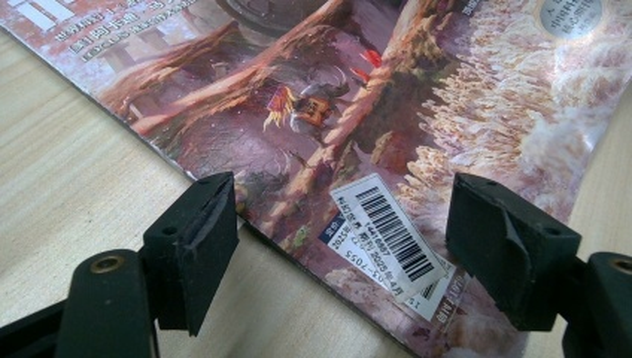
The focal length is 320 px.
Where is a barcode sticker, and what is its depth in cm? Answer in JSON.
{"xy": [404, 260], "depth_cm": 11.8}
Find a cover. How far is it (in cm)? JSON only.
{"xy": [343, 99], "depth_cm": 15.1}
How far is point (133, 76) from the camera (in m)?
0.141
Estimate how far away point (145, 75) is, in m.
0.142
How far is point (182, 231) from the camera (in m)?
0.064
